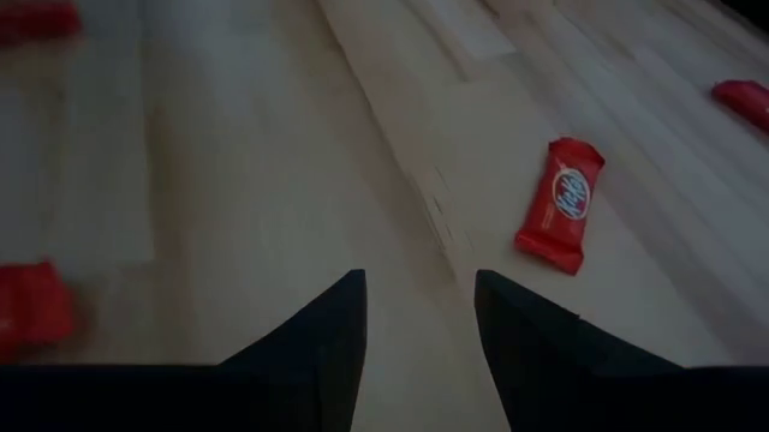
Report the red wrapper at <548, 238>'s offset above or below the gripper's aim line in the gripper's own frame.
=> The up/down offset of the red wrapper at <548, 238> from the tool axis, in the end effector's frame, is 2.6 cm down.
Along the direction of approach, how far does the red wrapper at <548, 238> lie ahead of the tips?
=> In the gripper's forward direction, the gap from the tips to the red wrapper at <548, 238> measures 9.3 cm.
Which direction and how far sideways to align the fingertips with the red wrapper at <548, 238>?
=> Measured left/right from the fingertips, the red wrapper at <548, 238> sits 7.3 cm right.
